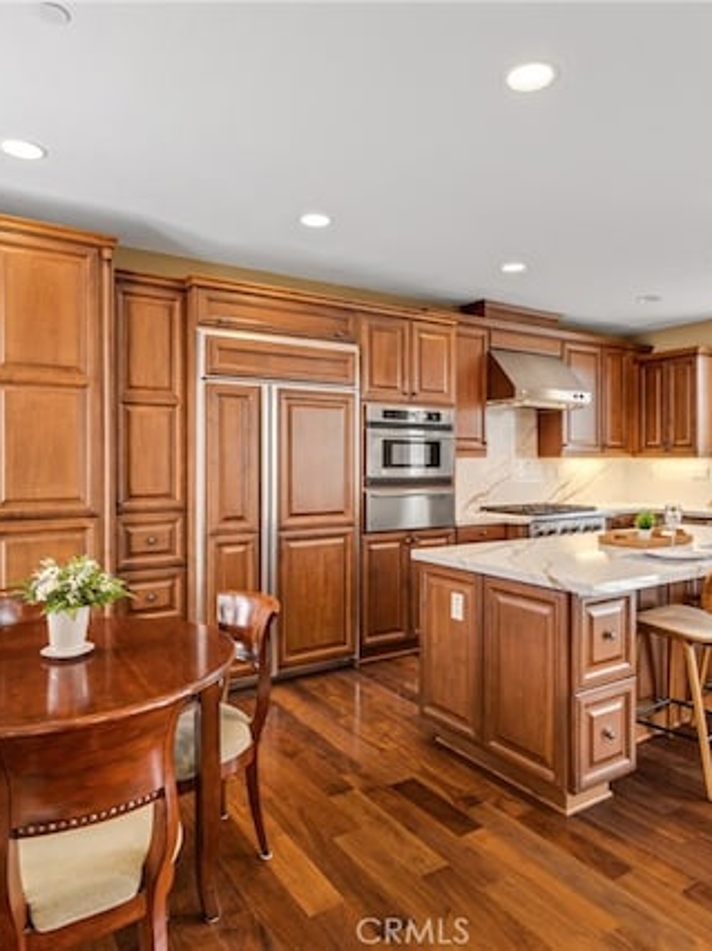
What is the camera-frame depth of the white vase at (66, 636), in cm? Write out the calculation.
Edges: (68, 608), (68, 658)
True size across the line of sight ≈ 14.9 cm
Size in pixels = 658 - 608 = 50 px
Focal length ≈ 660 px
Distance = focal length × true size / size in pixels = 660 × 14.9 / 50 = 196.7 cm
